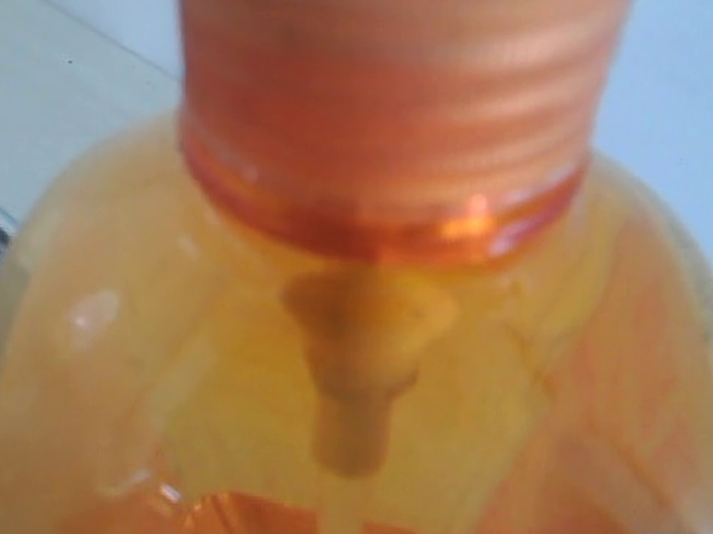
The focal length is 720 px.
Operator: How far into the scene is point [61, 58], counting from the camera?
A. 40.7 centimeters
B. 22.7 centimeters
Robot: A. 40.7 centimeters
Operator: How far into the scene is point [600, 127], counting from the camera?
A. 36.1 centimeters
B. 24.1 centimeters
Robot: A. 36.1 centimeters
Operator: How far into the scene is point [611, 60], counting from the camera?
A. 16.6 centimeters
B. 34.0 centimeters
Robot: B. 34.0 centimeters
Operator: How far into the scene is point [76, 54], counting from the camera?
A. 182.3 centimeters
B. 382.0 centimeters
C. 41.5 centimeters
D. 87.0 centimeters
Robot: C. 41.5 centimeters
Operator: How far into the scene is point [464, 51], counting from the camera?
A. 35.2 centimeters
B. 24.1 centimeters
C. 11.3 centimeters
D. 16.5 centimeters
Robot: A. 35.2 centimeters
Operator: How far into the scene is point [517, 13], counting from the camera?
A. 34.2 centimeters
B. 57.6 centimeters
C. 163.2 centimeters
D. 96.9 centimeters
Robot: A. 34.2 centimeters
